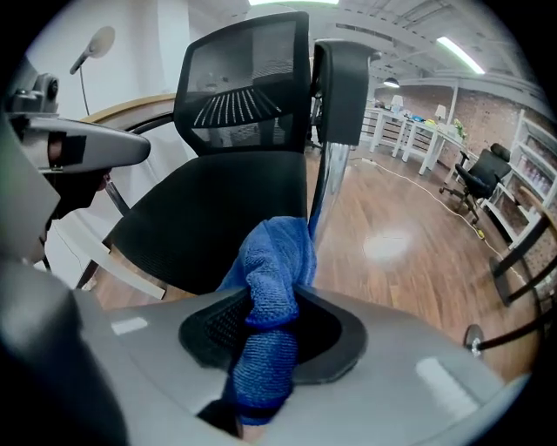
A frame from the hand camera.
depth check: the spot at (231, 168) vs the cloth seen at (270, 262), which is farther The spot at (231, 168)
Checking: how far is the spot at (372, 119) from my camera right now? Roughly 225.0 cm
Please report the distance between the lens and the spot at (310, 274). Roughly 11.5 cm
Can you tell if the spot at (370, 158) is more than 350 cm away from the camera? No
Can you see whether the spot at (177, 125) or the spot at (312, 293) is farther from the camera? The spot at (177, 125)
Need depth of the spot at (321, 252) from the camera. Roughly 67.5 cm
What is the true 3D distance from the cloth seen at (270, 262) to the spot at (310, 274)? Roughly 4.1 cm
